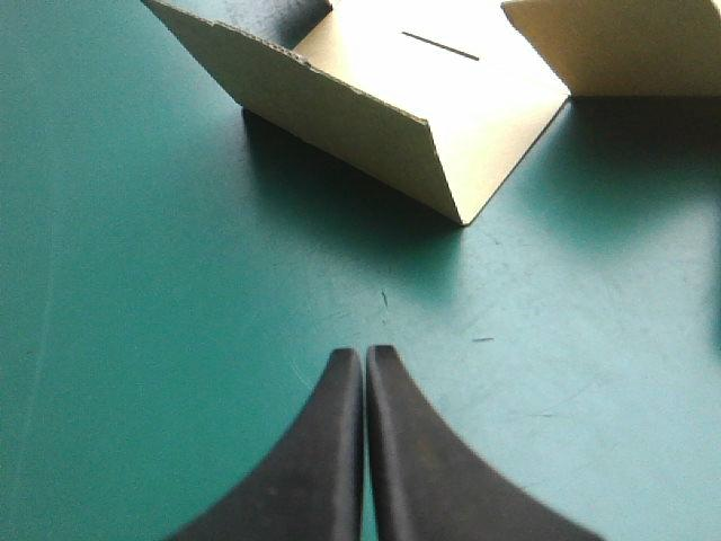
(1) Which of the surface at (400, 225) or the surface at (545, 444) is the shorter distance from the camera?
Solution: The surface at (545, 444).
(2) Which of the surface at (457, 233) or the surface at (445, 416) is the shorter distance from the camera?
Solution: The surface at (445, 416).
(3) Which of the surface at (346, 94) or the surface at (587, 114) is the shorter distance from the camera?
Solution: The surface at (346, 94).
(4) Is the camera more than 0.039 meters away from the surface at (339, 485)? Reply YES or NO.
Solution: YES.
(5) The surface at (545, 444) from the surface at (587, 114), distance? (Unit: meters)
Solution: 0.176 meters.
